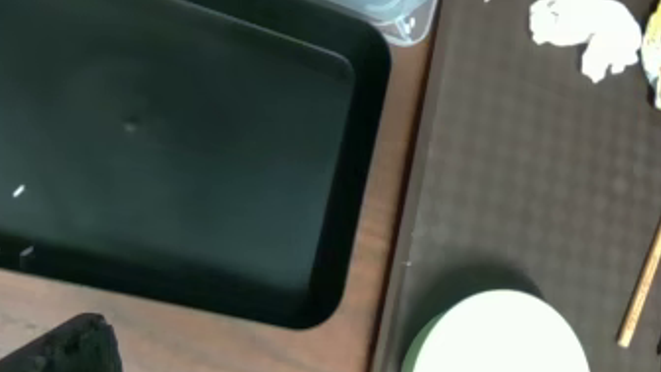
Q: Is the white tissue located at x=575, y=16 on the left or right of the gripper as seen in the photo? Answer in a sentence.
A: The white tissue located at x=575, y=16 lies to the gripper's right.
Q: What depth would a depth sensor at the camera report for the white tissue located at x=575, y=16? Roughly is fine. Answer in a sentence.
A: The depth of the white tissue located at x=575, y=16 is 19 inches.
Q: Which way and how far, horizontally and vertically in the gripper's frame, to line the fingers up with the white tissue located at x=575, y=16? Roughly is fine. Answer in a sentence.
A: In the gripper's own frame, pointing the fingers straight at the white tissue located at x=575, y=16 calls for a shift of 6 inches to the right and 3 inches down.
